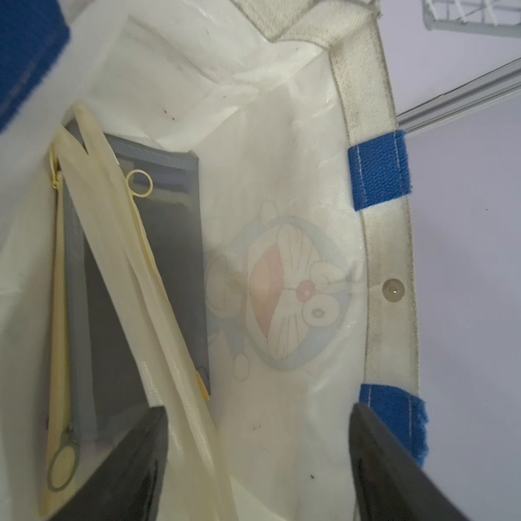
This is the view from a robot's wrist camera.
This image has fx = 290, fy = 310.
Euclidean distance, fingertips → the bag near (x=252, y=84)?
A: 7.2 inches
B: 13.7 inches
A
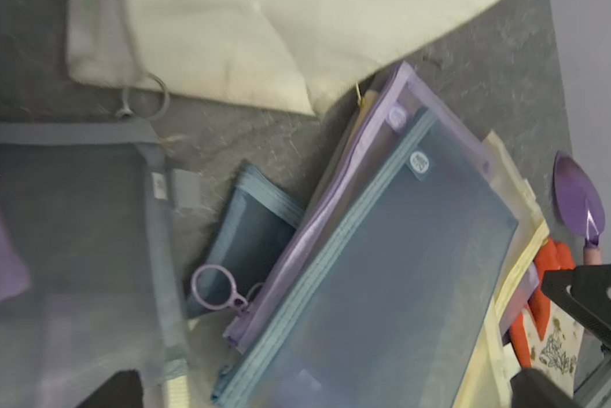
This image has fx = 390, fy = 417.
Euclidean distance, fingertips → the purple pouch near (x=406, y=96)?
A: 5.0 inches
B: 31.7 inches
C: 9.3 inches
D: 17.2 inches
C
